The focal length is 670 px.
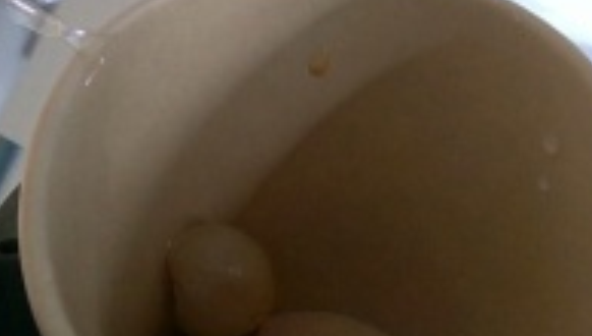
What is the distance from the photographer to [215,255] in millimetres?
114

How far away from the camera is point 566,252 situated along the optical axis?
0.090 metres

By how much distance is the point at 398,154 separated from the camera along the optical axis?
0.385 ft

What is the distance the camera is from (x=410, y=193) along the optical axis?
0.396ft

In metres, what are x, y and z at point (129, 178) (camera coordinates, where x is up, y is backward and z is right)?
(-0.001, -0.092, -0.023)

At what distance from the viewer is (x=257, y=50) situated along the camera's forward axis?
3.93 inches

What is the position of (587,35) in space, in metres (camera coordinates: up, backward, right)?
(0.288, -1.454, 0.628)

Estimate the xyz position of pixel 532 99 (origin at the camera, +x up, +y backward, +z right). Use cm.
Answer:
(0.9, -9.2, 3.2)

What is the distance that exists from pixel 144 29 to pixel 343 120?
0.044 m

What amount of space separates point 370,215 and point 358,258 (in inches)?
0.49

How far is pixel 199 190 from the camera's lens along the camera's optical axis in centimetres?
11.6

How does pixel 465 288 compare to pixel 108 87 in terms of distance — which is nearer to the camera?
pixel 108 87

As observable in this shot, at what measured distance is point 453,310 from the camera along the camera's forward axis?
122 mm

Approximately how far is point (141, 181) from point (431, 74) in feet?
0.153

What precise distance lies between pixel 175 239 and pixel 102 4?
143.0 centimetres

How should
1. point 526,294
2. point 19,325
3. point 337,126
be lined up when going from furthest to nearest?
point 337,126
point 526,294
point 19,325

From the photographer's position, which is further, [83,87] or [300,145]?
[300,145]

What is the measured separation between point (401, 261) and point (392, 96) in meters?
0.037

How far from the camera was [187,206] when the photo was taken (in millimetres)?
114

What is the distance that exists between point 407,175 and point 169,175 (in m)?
0.042

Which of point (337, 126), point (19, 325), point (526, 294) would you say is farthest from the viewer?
point (337, 126)

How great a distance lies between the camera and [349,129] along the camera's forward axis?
0.389ft

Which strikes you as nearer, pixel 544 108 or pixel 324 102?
pixel 544 108
